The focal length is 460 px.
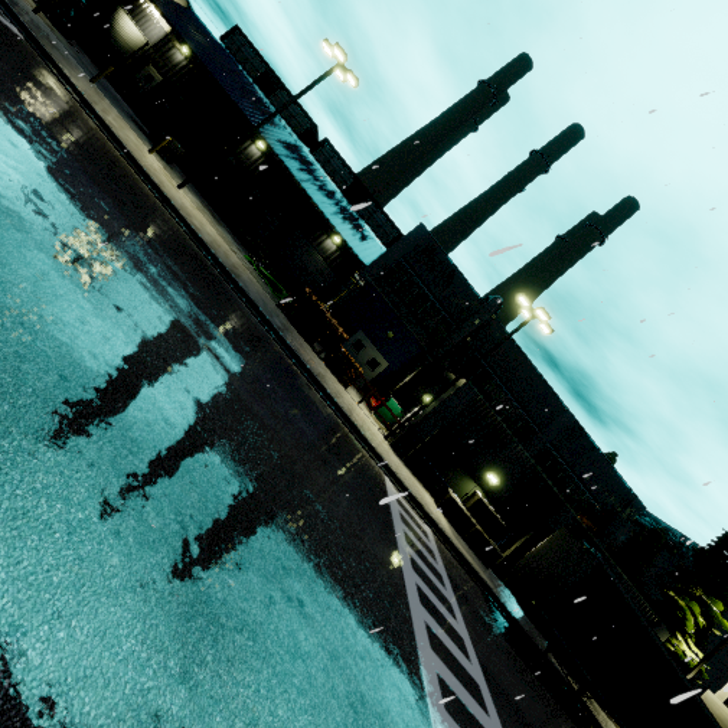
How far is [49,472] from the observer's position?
4.19 meters

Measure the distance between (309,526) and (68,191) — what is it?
8.06 meters

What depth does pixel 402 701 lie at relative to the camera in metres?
6.84

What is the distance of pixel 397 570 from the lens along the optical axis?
35.6 feet

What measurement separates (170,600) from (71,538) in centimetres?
104

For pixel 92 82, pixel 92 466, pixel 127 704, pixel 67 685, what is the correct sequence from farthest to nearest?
pixel 92 82, pixel 92 466, pixel 127 704, pixel 67 685

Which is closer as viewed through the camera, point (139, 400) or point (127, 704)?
point (127, 704)

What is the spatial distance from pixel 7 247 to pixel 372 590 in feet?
25.4

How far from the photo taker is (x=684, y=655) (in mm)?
26489

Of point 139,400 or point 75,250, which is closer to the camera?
point 139,400

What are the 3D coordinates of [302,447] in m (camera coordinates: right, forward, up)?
(-1.41, 11.05, -1.89)

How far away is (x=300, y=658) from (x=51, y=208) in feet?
26.0

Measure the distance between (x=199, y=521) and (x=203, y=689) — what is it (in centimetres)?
183

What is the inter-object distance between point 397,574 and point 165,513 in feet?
22.7

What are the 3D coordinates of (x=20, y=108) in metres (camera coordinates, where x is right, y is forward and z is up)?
(-7.64, 10.34, 5.74)

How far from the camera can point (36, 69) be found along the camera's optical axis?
47.4 ft

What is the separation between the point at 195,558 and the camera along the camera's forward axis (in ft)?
16.6

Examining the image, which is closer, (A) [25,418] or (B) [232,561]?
(A) [25,418]

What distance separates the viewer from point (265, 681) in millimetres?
4743

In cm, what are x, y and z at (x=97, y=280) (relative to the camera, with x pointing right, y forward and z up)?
(-428, 763, 139)

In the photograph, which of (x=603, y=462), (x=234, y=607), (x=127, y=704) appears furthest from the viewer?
(x=603, y=462)

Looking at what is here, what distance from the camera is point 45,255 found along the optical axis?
22.0ft

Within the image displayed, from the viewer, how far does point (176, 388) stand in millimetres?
7430
